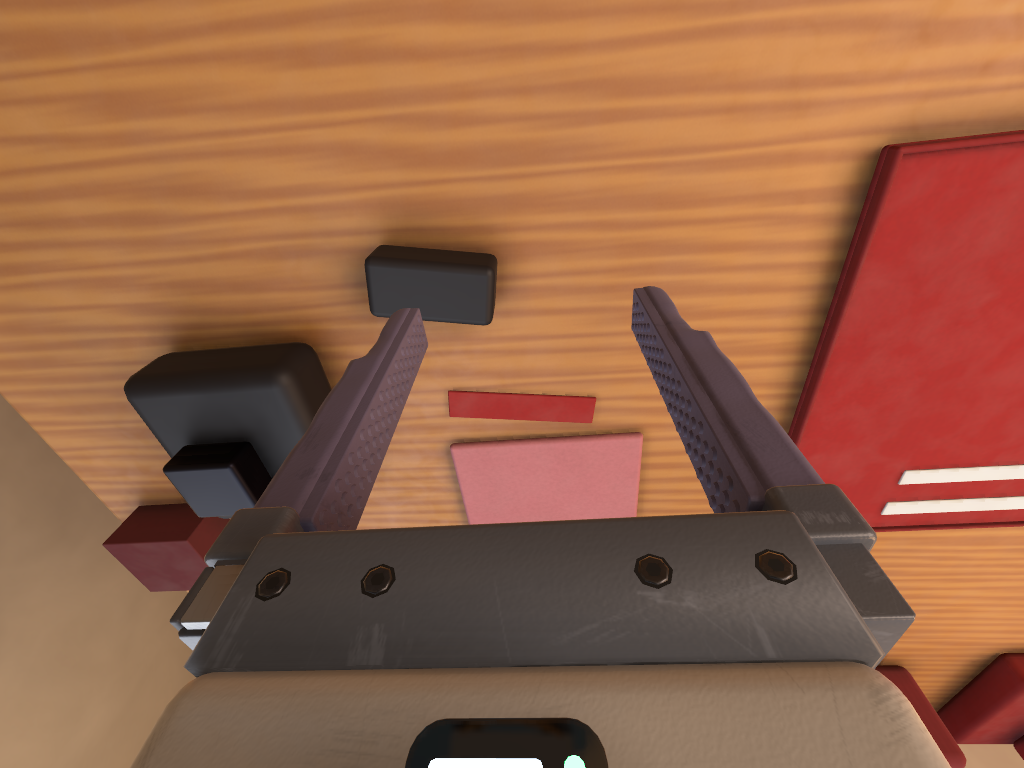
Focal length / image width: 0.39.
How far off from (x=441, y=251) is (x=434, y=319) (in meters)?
0.066

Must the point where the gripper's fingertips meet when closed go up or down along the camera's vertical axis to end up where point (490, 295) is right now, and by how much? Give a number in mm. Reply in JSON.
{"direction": "up", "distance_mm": 57}

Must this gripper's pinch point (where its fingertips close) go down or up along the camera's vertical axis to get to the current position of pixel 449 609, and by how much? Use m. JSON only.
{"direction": "down", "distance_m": 0.054}

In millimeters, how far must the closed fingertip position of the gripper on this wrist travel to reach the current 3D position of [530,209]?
270

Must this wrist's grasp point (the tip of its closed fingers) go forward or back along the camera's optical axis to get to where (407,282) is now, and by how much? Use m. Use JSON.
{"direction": "forward", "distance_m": 0.223}

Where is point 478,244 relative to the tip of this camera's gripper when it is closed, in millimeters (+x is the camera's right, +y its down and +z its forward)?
(-38, -111, 252)

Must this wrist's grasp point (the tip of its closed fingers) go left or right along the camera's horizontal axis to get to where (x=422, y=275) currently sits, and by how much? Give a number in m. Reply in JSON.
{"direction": "left", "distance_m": 0.087}

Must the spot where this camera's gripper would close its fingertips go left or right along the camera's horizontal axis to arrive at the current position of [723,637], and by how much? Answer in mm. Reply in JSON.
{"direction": "right", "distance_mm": 18}

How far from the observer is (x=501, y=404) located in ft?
1.709

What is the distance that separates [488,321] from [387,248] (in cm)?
11.8

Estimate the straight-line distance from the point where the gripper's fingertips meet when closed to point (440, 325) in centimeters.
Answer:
31.6

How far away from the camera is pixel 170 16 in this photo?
0.328 meters

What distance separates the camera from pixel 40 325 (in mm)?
484

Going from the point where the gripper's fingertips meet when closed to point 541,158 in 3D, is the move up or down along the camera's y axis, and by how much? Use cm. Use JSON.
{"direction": "up", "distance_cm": 17.3}

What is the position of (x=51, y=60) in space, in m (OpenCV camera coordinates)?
(-0.375, -0.263, 0.346)

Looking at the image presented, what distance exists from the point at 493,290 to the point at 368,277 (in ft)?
0.376

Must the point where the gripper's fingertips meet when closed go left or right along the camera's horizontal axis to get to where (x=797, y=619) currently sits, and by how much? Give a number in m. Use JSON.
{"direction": "right", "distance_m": 0.027}

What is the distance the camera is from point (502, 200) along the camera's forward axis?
0.395m

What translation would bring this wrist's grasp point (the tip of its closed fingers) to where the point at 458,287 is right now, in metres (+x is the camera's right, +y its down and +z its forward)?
(-0.055, -0.063, 0.225)

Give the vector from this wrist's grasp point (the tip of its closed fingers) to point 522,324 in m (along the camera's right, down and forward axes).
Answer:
(0.006, -0.039, 0.298)
